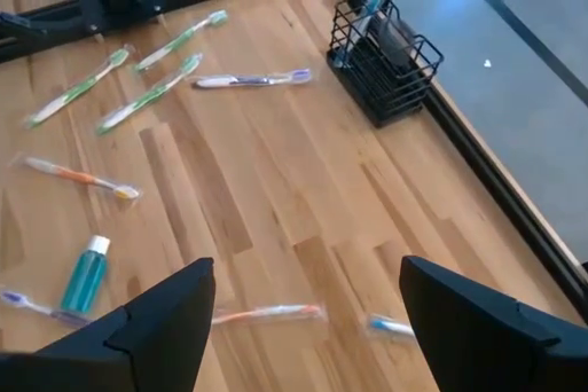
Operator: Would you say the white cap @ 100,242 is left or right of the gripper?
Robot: Easy: left.
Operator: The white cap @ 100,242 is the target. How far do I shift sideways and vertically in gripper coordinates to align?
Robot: It's 9.1 inches left and 5.8 inches down.
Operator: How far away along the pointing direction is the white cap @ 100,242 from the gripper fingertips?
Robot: I'd say 12.5 inches.
